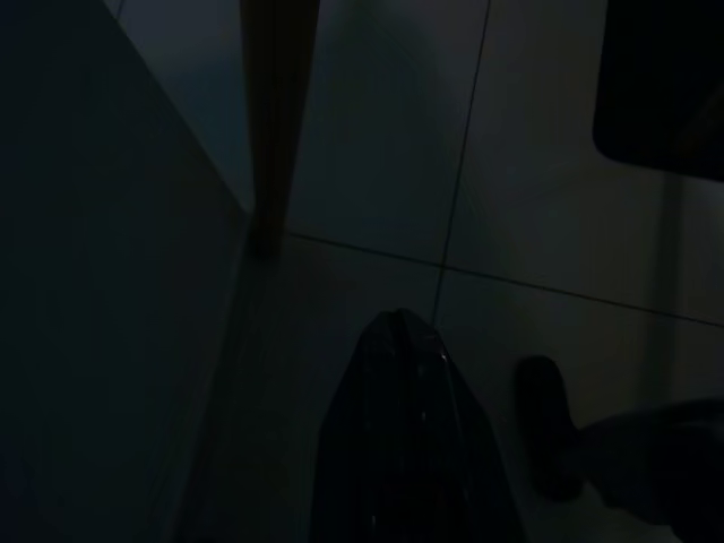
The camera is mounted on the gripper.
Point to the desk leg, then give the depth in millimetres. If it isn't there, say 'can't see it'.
(x=277, y=113), 325 mm
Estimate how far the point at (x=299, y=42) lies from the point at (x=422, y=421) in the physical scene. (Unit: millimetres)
254 mm
